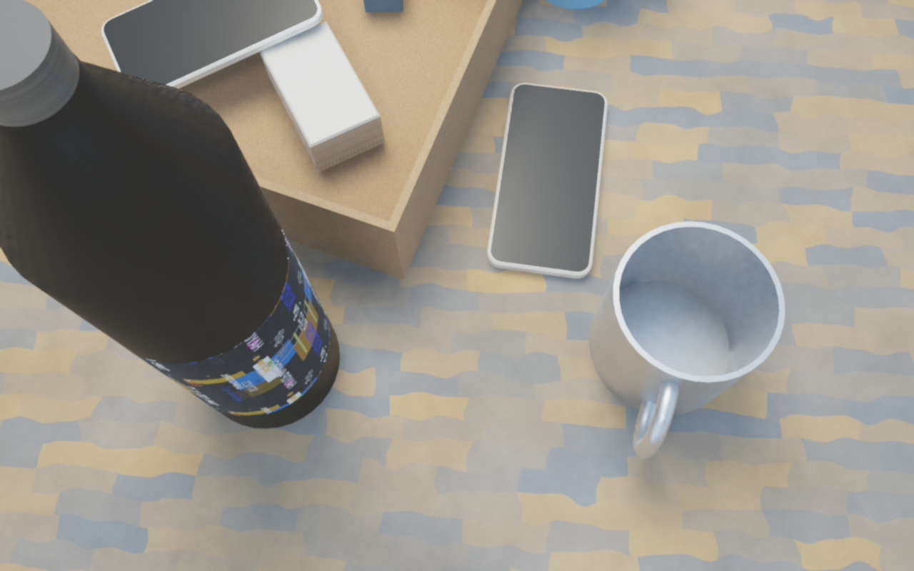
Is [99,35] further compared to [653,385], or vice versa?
[99,35]

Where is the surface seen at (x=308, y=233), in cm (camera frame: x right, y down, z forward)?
(-9.5, -3.3, 49.9)

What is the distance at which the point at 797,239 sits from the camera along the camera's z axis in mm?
520

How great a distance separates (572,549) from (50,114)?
1.177 ft

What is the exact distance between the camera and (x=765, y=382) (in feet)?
1.59

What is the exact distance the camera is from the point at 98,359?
1.624 feet

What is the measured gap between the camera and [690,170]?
1.769 feet

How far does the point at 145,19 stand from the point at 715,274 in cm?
41.2

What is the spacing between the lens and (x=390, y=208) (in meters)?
0.53

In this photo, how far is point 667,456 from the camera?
0.47 meters

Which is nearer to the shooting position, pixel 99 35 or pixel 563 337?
pixel 563 337

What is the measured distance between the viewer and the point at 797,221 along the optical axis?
1.722ft

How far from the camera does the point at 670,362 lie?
1.598ft

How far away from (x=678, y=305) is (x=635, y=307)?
2.8 centimetres

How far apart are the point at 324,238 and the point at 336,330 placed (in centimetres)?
5.9

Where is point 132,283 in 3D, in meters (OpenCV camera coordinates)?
(-0.107, -0.001, 0.258)

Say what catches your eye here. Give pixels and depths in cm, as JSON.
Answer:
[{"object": "phone", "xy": [201, 35], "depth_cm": 52.8}]
